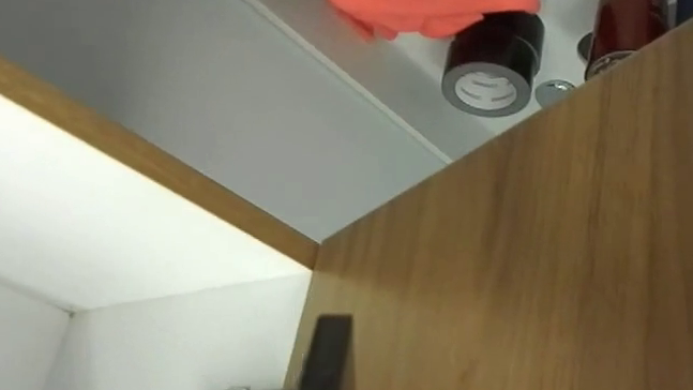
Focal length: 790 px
Measured from the camera, point (516, 34) sits behind point (252, 368) by 49.3 centimetres.
Measured from the camera, point (390, 109) sits behind point (303, 317) by 61.9 centimetres.
Measured from the camera, point (303, 85) sits behind point (196, 370) by 47.2 centimetres.
Measured in 3D, the distance from point (390, 109) to point (303, 317) is 65.0 centimetres.
Point (462, 31) appears at a camera distance of 97.1 centimetres.
